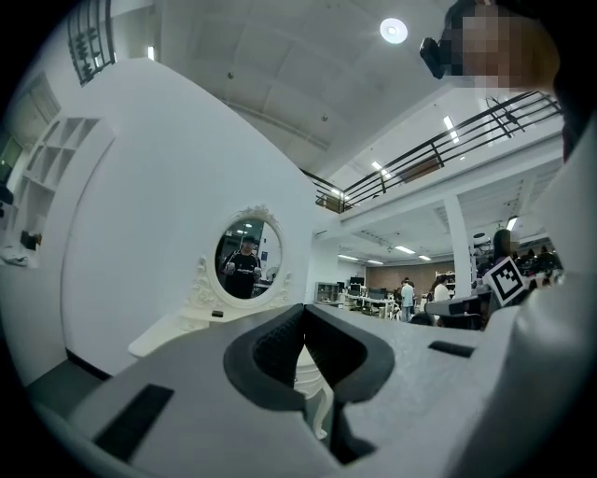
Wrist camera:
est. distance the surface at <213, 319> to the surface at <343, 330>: 85.9 cm
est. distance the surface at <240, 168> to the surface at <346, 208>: 329.1 cm
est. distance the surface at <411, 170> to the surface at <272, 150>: 286.3 cm
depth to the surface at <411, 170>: 230.5 cm
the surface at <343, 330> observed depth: 6.8 cm
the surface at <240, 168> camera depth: 97.0 cm
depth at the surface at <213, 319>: 63.3 cm
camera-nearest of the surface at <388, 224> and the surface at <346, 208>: the surface at <388, 224>
